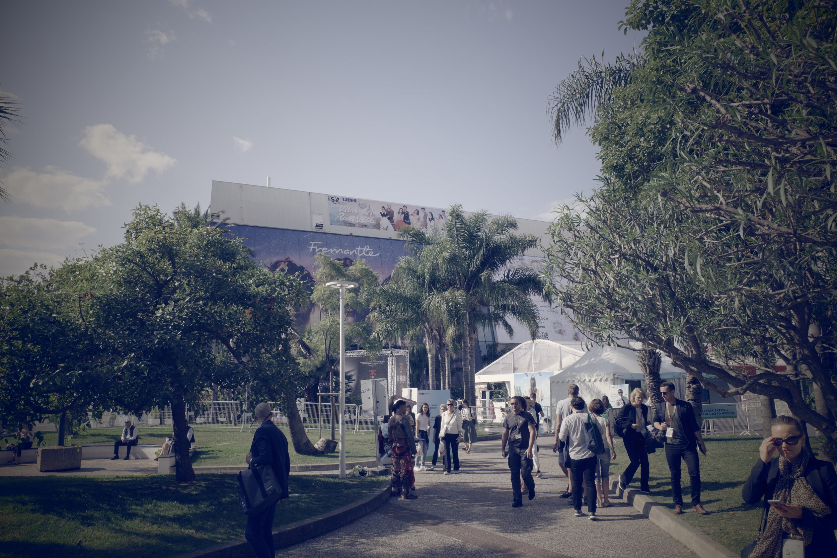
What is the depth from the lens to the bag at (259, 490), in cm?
600.0
